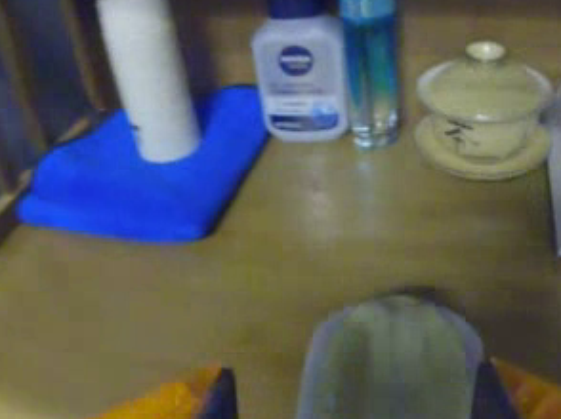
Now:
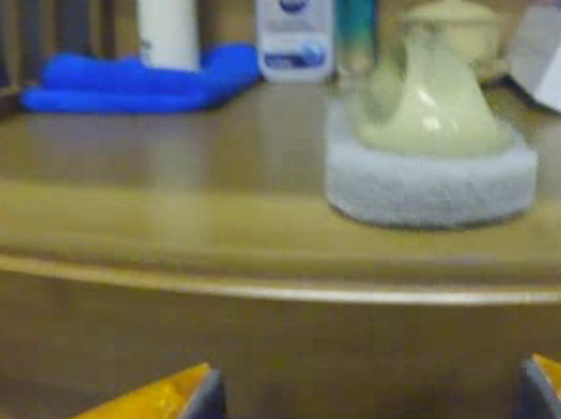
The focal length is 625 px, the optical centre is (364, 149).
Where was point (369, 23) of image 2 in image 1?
[391, 73]
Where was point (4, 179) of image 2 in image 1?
[18, 405]
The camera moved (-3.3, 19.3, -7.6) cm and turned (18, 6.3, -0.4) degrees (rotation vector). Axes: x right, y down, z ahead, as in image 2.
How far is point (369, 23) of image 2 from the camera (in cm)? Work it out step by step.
Match in image 1: (391, 73)
Lens distortion: too large to triangulate
Depth ≈ 48.2 cm
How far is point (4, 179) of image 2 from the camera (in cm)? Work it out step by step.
Match in image 1: (18, 405)
Lens distortion: too large to triangulate
Depth ≈ 24.7 cm
